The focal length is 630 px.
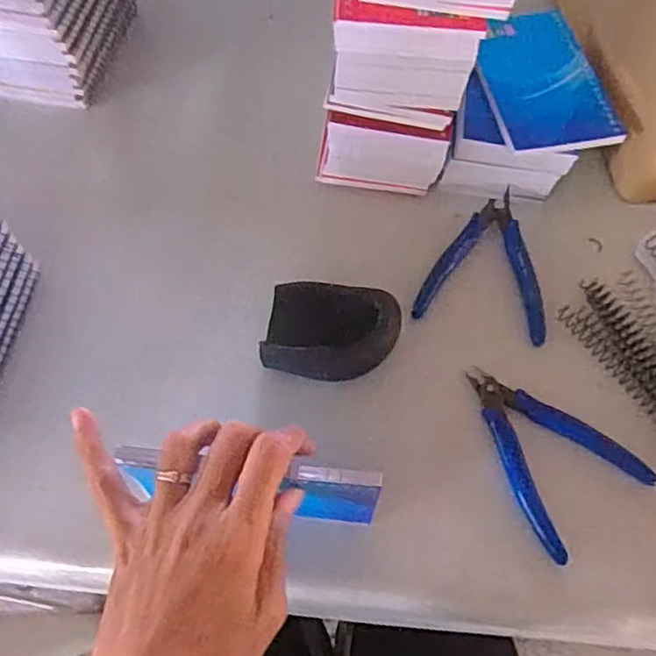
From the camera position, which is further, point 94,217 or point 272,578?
point 94,217

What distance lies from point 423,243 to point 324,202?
0.082 meters

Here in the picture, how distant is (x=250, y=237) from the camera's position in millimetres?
461

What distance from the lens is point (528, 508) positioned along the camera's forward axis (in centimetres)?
37.9

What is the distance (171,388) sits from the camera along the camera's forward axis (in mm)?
408

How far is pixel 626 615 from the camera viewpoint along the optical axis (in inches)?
14.32

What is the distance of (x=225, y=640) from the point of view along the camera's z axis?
267 millimetres

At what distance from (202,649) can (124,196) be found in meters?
0.332

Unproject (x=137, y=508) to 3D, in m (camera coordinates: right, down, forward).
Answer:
(-0.089, 0.084, 0.295)

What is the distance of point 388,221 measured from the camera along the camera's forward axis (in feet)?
1.560

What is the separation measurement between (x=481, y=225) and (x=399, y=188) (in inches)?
2.65

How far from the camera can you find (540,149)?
16.88 inches

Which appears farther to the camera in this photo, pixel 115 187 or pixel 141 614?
pixel 115 187

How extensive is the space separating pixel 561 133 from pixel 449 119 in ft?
0.277

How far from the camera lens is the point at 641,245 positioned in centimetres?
45.5

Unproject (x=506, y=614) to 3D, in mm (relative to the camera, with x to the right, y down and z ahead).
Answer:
(103, 166, 367)

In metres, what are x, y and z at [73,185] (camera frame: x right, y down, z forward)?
(-0.193, -0.108, 0.480)

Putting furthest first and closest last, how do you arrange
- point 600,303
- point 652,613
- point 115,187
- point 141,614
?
point 115,187 → point 600,303 → point 652,613 → point 141,614

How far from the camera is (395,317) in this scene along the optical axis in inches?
16.35

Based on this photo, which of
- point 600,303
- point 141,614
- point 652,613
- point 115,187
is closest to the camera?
point 141,614

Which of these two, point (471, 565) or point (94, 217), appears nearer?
point (471, 565)

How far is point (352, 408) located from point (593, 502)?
0.155 metres

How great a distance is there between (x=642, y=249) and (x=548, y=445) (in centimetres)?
16.7
